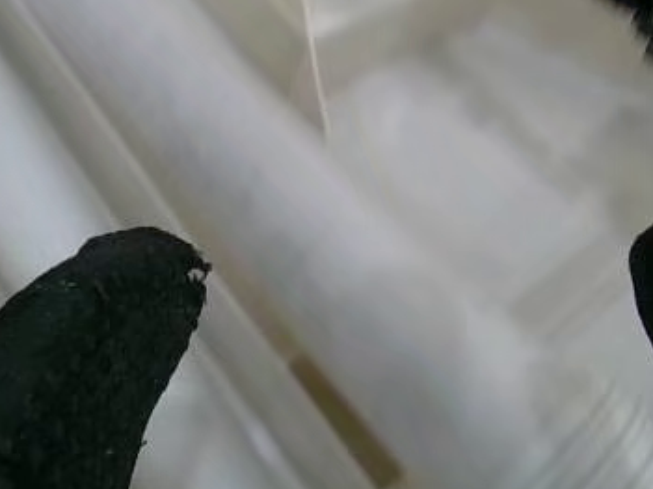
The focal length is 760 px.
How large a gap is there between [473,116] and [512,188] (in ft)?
0.11

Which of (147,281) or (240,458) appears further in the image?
(240,458)

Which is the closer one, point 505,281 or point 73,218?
point 73,218

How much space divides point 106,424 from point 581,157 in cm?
25.5

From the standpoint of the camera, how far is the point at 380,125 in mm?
270

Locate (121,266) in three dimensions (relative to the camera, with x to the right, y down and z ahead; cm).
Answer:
(-2.2, 0.2, 8.4)

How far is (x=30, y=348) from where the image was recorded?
6.9 cm

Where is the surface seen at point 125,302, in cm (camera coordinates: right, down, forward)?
(-2.1, 0.6, 8.1)

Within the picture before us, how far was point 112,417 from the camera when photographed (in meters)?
0.08

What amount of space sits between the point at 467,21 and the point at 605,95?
66 millimetres

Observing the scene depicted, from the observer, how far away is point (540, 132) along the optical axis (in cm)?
29.3

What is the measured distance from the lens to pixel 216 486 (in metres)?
0.17

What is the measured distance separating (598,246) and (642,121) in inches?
2.76

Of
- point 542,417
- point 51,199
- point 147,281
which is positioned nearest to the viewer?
point 147,281

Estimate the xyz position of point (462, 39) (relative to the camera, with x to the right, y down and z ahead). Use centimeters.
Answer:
(5.5, -8.4, 30.3)

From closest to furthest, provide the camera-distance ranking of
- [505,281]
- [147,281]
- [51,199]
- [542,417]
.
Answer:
[147,281] < [542,417] < [51,199] < [505,281]

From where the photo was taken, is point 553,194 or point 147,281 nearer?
point 147,281

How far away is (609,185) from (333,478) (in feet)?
0.57

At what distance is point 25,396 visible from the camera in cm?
6.4

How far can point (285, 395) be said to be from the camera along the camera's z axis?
180 millimetres

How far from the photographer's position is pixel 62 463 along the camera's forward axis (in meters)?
0.07

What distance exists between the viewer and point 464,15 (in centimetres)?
30.4
